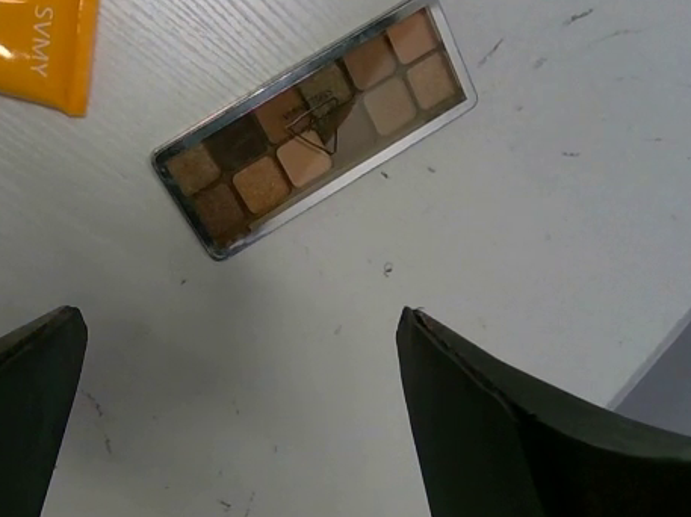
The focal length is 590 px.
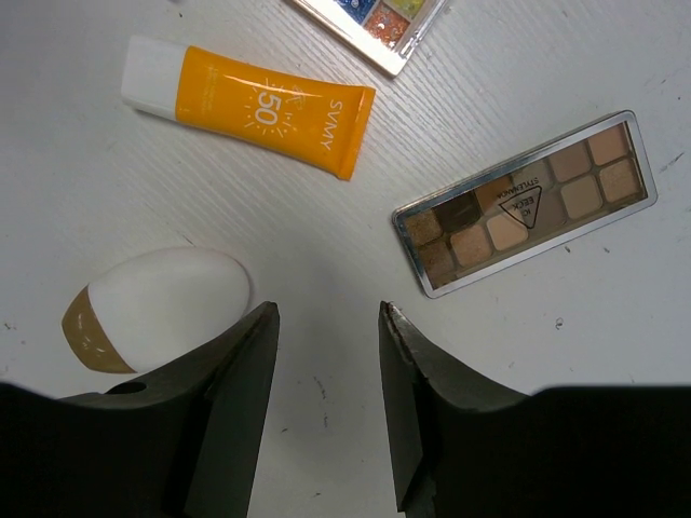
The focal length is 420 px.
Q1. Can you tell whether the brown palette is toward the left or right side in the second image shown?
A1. Right.

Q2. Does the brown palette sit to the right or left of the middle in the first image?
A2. Left.

